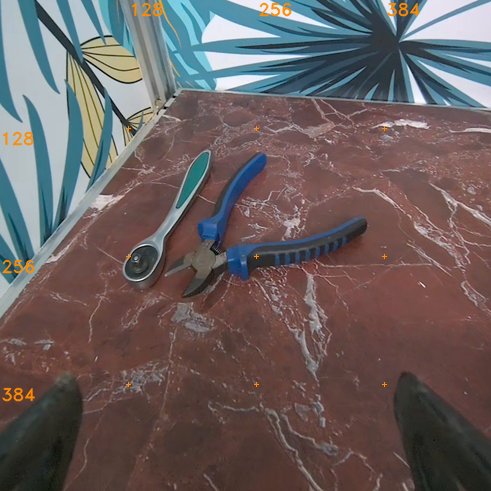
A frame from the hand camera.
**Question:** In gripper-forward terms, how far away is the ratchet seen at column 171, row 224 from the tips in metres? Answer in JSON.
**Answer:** {"estimate_m": 0.172}

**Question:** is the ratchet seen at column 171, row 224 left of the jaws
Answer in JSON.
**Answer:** {"estimate": true}

